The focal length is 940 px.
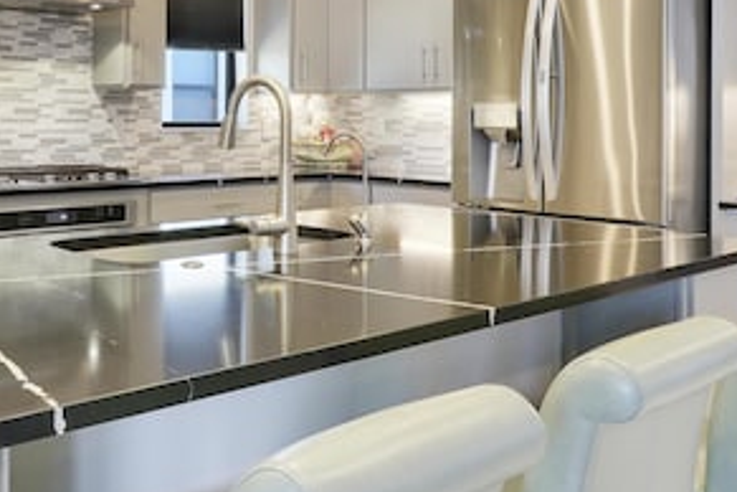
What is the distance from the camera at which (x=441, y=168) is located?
5399 millimetres

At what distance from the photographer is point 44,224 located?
373 centimetres

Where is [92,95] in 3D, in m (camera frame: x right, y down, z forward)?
(-1.42, -0.77, 4.65)

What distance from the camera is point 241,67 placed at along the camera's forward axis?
5.47 meters

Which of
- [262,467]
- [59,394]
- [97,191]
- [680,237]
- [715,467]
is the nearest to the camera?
[262,467]

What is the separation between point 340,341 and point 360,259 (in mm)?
721

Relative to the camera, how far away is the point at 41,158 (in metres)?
4.44

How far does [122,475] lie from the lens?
1401mm

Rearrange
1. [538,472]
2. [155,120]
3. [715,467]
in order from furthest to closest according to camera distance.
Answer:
[155,120]
[715,467]
[538,472]

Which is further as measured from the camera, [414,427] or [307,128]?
[307,128]

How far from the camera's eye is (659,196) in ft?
12.5

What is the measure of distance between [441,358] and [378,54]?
11.5 feet

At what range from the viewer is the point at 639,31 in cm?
376

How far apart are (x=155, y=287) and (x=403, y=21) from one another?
3.72 m

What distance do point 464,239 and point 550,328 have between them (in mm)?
277

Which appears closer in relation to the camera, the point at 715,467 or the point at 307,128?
the point at 715,467

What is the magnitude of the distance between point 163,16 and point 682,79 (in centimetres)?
237

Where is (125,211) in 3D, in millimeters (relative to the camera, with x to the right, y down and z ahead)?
(-1073, -146, 4039)

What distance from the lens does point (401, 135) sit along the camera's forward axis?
18.3 ft

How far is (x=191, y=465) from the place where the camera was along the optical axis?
1496mm

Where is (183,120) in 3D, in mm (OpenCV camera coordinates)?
(-1040, -705, 5162)

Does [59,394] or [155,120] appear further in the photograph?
[155,120]

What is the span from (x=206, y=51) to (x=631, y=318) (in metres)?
3.59
